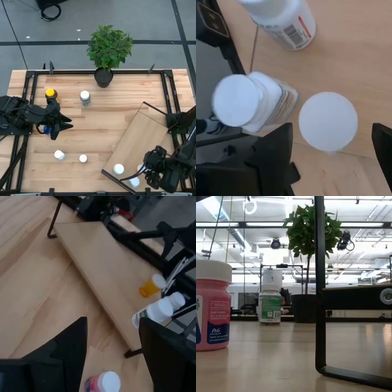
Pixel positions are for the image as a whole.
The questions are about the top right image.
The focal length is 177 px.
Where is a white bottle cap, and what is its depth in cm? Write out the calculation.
Pixel: (327, 121)
Endpoints: (302, 108), (355, 135)
Size in the image = sqrt((355 - 302)**2 + (135 - 108)**2) = 59 px
Physical size ~ 4.4 cm
Depth = focal length * physical size / size in the image = 177 * 4.4 / 59 = 13.2 cm
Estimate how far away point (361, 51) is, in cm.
19.5
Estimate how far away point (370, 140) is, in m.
0.187
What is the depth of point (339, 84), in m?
0.198
